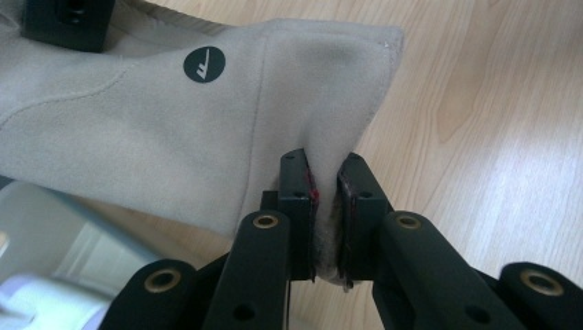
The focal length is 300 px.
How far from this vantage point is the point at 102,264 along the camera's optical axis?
0.26 meters

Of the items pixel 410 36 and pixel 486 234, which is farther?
pixel 410 36

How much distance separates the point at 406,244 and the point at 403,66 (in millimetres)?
219

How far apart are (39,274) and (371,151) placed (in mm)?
288

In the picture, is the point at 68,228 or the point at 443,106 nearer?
the point at 443,106

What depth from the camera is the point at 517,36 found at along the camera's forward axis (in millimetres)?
228

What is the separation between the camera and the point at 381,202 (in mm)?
72

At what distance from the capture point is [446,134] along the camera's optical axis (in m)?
0.22

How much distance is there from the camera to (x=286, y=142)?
0.11m

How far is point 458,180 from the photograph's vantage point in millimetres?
208

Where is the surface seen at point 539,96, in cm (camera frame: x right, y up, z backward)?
(17.6, 4.9, -21.0)

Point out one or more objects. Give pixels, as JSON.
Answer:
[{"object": "round dark logo", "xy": [205, 65]}]

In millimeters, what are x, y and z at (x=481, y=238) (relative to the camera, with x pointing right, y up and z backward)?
(124, -48, -193)

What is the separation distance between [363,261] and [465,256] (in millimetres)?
152

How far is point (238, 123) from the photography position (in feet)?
0.37

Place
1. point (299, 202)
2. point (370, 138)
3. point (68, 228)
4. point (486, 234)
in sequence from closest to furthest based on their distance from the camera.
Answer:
point (299, 202)
point (486, 234)
point (370, 138)
point (68, 228)

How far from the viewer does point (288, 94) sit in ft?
0.36

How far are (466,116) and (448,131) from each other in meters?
0.02
